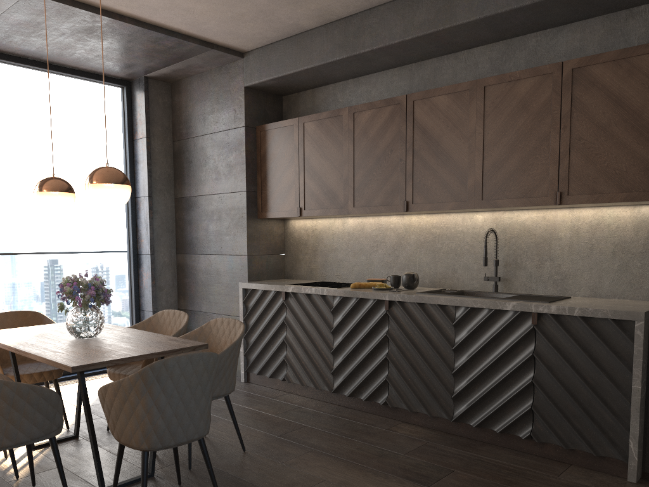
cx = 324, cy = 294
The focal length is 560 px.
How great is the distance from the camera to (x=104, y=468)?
131 inches

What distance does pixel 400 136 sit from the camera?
423cm

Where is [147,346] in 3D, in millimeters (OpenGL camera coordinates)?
(-970, -284, -3076)

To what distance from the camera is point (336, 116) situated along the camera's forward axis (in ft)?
15.2

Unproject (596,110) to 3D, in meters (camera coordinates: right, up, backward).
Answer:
(1.61, 1.09, -3.30)

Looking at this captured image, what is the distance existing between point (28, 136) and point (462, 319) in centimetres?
425

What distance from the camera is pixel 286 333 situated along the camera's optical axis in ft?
16.1

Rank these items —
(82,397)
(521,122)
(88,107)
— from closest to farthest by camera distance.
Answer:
1. (82,397)
2. (521,122)
3. (88,107)

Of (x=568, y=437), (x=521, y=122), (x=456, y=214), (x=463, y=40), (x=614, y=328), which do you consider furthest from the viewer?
(x=456, y=214)

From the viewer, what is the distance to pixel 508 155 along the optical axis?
3.68 m

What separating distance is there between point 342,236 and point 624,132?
98.7 inches

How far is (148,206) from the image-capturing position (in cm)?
580

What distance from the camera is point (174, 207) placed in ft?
19.9

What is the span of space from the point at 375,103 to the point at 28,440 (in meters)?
3.30

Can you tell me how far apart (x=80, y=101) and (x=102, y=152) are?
20.1 inches

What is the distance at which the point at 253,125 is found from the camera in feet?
17.3

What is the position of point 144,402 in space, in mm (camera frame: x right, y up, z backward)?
(-804, -479, -2494)

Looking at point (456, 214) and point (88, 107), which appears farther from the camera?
point (88, 107)

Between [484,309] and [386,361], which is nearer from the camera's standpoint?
[484,309]

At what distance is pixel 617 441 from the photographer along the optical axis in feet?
10.4

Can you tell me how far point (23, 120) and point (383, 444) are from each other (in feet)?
14.2

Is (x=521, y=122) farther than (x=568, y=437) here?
Yes

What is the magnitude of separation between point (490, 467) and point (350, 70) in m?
3.29
